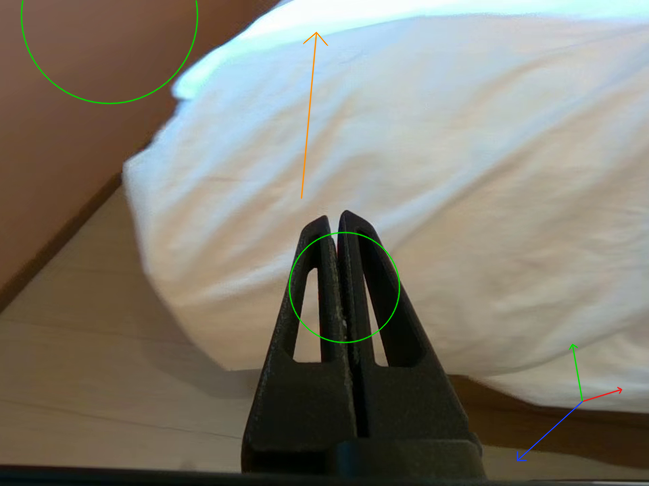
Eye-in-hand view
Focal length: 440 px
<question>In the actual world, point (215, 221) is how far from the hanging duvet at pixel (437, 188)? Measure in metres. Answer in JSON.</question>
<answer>{"result_m": 0.244}</answer>
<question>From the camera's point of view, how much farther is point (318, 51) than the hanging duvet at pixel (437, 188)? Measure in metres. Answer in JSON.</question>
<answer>{"result_m": 0.086}</answer>
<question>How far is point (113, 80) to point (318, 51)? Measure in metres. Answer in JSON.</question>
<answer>{"result_m": 1.250}</answer>
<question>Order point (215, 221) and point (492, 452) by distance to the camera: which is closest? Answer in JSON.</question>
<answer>{"result": "point (215, 221)"}</answer>
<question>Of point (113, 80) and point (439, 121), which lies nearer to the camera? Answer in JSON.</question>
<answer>{"result": "point (439, 121)"}</answer>
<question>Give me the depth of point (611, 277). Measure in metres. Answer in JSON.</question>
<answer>{"result_m": 0.452}</answer>
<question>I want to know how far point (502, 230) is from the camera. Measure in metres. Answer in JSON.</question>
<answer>{"result_m": 0.449}</answer>
